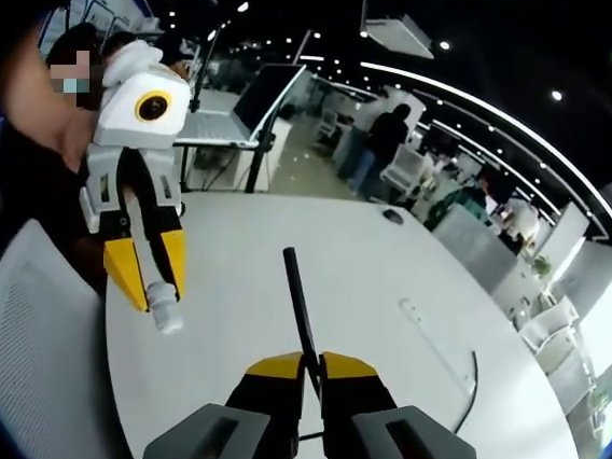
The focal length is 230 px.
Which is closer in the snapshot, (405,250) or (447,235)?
(405,250)

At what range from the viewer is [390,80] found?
4503mm

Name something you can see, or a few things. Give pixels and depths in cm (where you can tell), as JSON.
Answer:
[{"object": "gland", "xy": [164, 305], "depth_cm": 11.6}, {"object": "cable", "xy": [300, 298]}]

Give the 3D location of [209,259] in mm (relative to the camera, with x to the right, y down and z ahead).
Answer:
(-179, 53, 394)

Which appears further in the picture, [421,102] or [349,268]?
[421,102]

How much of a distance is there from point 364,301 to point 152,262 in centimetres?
42.6

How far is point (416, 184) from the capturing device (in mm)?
2641

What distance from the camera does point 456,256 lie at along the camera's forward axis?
2.994ft

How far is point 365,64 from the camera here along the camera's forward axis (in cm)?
432.7

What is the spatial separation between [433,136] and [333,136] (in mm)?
2025

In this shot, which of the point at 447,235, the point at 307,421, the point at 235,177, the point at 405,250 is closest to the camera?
the point at 307,421

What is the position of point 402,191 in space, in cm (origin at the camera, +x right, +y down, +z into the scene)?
(123.5, -50.3, 272.4)

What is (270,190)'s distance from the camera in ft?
8.248

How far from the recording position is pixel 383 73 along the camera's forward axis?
442.6 centimetres

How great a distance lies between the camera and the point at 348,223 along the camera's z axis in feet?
2.371

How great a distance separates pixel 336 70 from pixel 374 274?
5.976 m

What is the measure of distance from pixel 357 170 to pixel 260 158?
9.896 feet

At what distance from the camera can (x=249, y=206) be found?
1.936 feet
